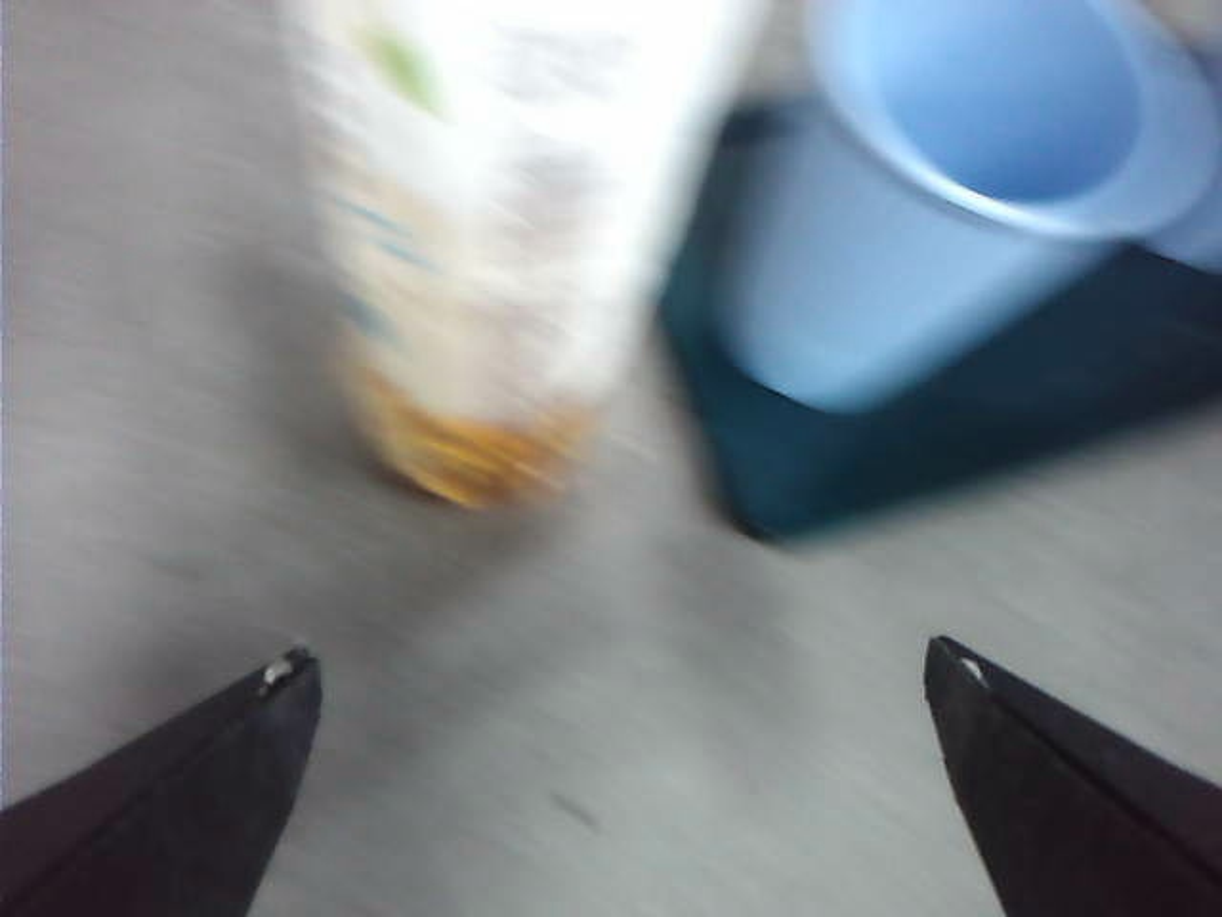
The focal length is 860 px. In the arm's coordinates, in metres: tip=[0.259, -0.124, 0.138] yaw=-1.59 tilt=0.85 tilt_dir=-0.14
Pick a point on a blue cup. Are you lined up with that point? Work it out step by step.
Blue cup: at (982, 144)
Where the gripper would land, going straight down: (570, 779)
Offset right in the image ≈ 0.104 m
Offset up in the image ≈ 0.157 m
Image right, in the arm's axes = (cos(yaw), sin(yaw)) = (cos(-1.59), sin(-1.59)) = (-0.019, -1.000)
Image up, in the arm's axes = (-sin(yaw), cos(yaw)) = (1.000, -0.019)
Move = offset right × image right + offset up × image up = 0.104 × (-0.019, -1.000) + 0.157 × (1.000, -0.019) = (0.155, -0.107) m
Goal = tip + move = (0.259, -0.124) + (0.155, -0.107) = (0.414, -0.231) m
Distance to move = √(0.155² + (-0.107)²) = 0.188 m
Lined up (within 0.02 m)? 0.188 ≥ 0.02, so no
